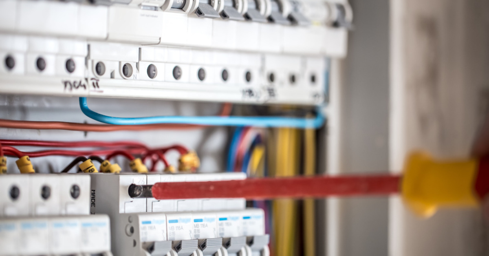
- How wide is the red screwdriver shaft where the fingers would close on it in m?
- 0.008 metres
- camera to the blue wire at [207, 120] distance pls
(1) 0.521 metres (2) 0.288 metres (3) 0.088 metres (4) 0.160 metres
- (1) 0.521 metres
- Work out how long the red screwdriver shaft is.
(1) 0.114 metres (2) 0.058 metres
- (1) 0.114 metres
- Distance of the red screwdriver shaft from the lens?
(1) 0.380 metres (2) 0.093 metres (3) 0.148 metres (4) 0.237 metres
- (1) 0.380 metres
